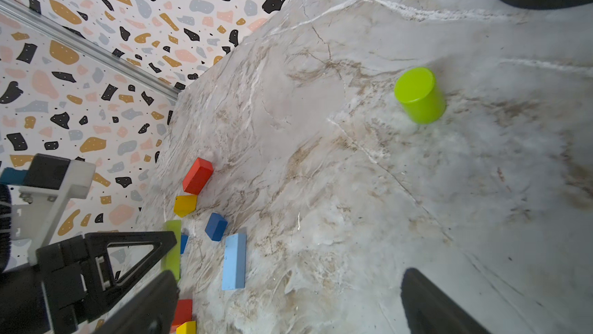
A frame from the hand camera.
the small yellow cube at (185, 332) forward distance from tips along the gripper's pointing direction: 113 mm
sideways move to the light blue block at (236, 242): Left by 66 mm
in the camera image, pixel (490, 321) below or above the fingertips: Below
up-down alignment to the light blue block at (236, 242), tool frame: Down by 148 mm
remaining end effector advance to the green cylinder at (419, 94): 109 mm
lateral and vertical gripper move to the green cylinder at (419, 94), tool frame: Right by 99 mm, then up by 44 mm
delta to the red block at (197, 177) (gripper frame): Left by 169 mm, then down by 152 mm, then forward by 305 mm
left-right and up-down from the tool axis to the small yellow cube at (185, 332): Left by 136 mm, then down by 257 mm
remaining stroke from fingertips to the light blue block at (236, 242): 156 mm
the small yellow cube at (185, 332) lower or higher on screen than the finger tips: Lower
